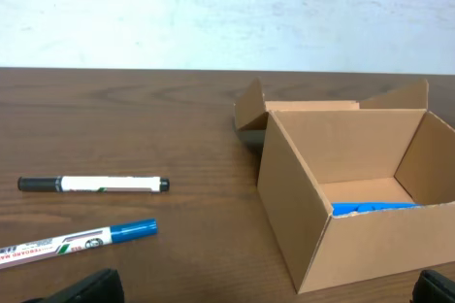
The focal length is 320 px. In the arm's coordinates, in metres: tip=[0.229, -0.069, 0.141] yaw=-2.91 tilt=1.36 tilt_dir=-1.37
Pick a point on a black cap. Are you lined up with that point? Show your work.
Black cap: pixel (164, 183)
Going straight down, the gripper lands: below the image
Gap right in the image ≈ -0.086 m
Gap up in the image ≈ 0.197 m
Image right, in the arm's axes = (cos(yaw), sin(yaw)) = (cos(-2.91), sin(-2.91)) = (-0.973, -0.230)
Image up, in the arm's axes = (-sin(yaw), cos(yaw)) = (0.230, -0.973)
Move = gap right · image right + gap up · image up = -0.086 · (-0.973, -0.230) + 0.197 · (0.230, -0.973) = (0.129, -0.172) m
Target = tip + move = (0.229, -0.069) + (0.129, -0.172) = (0.358, -0.241) m
Length of the move = √(0.129² + (-0.172)²) = 0.215 m
Lined up (within 0.02 m)? 0.215 ≥ 0.02, so no
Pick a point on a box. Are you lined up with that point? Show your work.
Box: pixel (372, 150)
Going straight down, the gripper lands: below the image
Gap right in the image ≈ 0.141 m
Gap up in the image ≈ 0.255 m
Image right, in the arm's axes = (cos(yaw), sin(yaw)) = (cos(-2.91), sin(-2.91)) = (-0.973, -0.230)
Image up, in the arm's axes = (-sin(yaw), cos(yaw)) = (0.230, -0.973)
Move = gap right · image right + gap up · image up = 0.141 · (-0.973, -0.230) + 0.255 · (0.230, -0.973) = (-0.079, -0.281) m
Target = tip + move = (0.229, -0.069) + (-0.079, -0.281) = (0.150, -0.350) m
Length of the move = √((-0.079)² + (-0.281)²) = 0.292 m
Lined up (within 0.02 m)? 0.292 ≥ 0.02, so no
